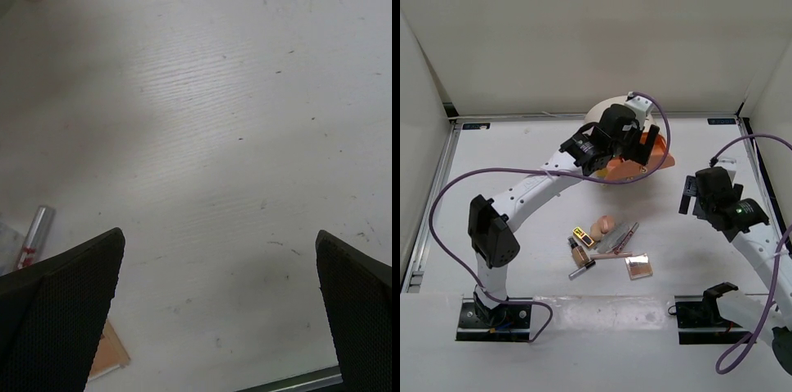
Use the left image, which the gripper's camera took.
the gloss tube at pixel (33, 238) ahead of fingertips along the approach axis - 7.8 centimeters
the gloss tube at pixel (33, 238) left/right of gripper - left
